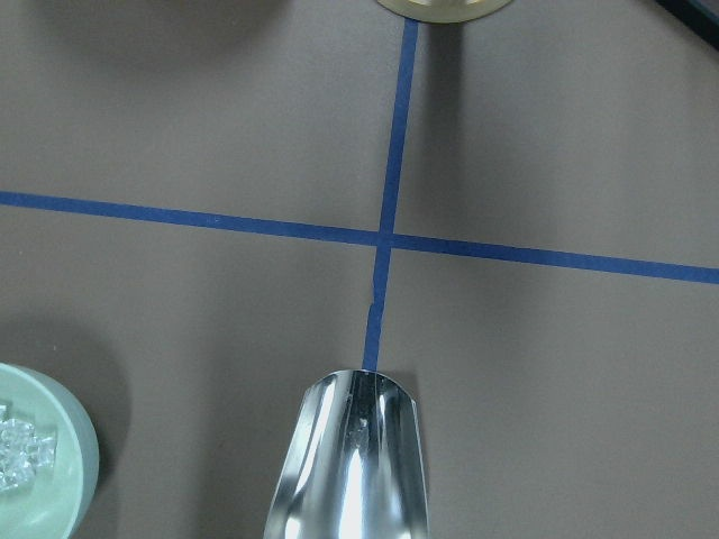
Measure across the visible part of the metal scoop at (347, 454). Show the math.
Actual size ≈ 8.5 cm
Edges: (288, 454), (420, 454)
Size in the image = 420 - 288 = 132 px
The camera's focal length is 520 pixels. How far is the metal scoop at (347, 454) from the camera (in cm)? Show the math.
Depth = focal length * actual size / size in the image = 520 * 8.5 / 132 = 33.5 cm
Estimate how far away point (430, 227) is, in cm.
35.9
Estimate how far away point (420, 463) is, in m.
0.33
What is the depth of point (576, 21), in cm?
36.4
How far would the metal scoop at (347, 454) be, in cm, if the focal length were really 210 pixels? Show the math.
Depth = focal length * actual size / size in the image = 210 * 8.5 / 132 = 13.5 cm
